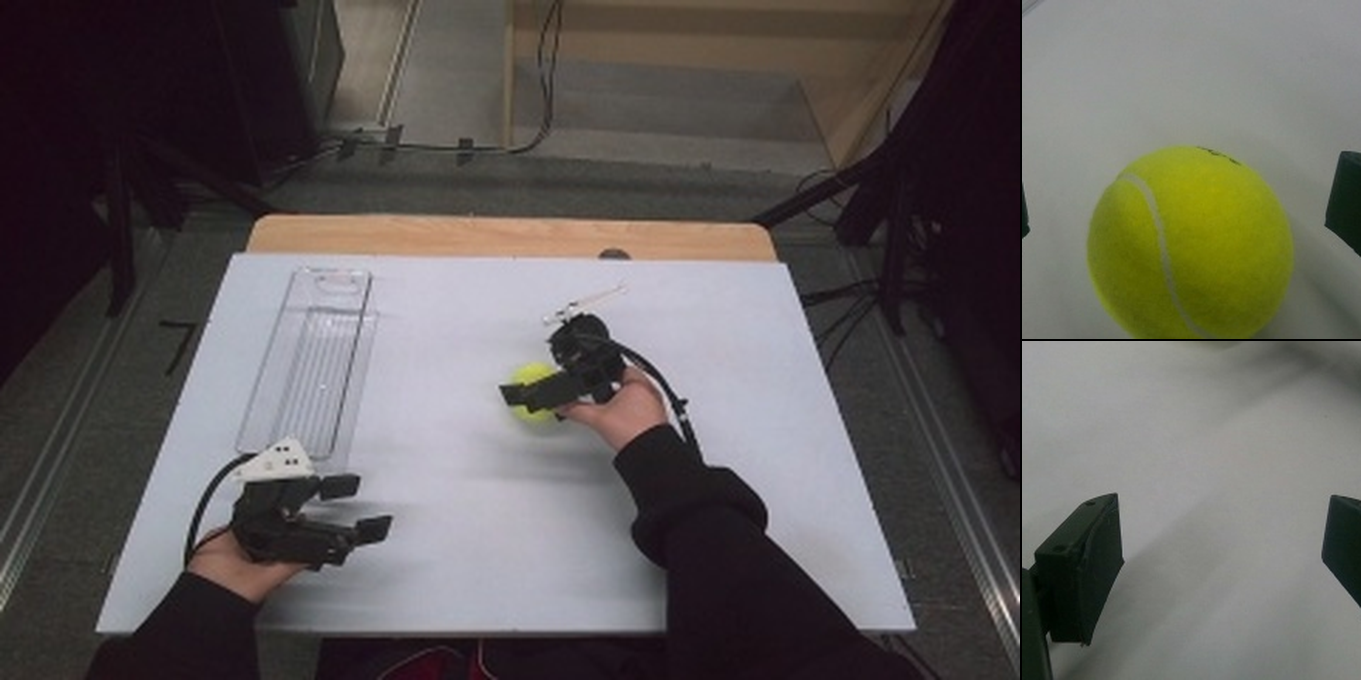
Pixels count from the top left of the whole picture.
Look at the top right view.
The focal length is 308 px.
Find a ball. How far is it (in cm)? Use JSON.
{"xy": [1192, 239], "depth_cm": 7.5}
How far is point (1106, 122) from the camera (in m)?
0.173
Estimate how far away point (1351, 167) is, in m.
0.078
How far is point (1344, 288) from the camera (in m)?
0.117
